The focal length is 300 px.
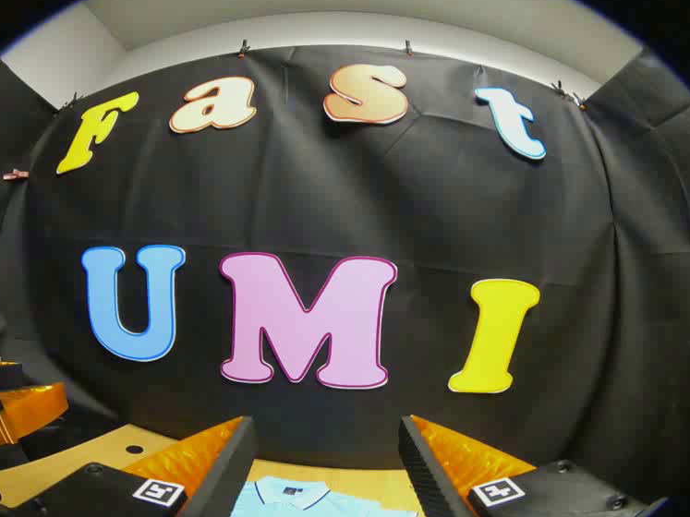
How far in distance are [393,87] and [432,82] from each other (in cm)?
11.9

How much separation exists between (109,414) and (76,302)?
0.396 meters

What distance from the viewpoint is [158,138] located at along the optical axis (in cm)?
58.5

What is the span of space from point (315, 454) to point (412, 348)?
389 millimetres

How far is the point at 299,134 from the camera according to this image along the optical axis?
23.84 inches

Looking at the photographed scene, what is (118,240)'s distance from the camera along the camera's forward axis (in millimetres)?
548

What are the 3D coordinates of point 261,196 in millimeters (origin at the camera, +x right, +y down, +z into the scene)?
(-168, -148, 580)

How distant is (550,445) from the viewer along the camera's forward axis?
53.6cm

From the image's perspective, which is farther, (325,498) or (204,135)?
(204,135)

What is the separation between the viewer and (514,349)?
0.559 meters

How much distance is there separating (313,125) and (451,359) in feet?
2.146

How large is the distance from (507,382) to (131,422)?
40.54 inches

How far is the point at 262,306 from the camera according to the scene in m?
0.549

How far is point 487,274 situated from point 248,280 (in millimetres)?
489

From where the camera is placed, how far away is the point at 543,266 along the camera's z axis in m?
0.576

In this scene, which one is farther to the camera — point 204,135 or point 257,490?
point 204,135

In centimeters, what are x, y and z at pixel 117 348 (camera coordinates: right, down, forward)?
(-54.3, 22.8, 52.1)

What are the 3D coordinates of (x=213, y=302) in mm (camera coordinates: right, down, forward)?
(-265, 97, 550)

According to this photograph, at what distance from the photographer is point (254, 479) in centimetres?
48.5

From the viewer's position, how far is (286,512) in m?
0.370
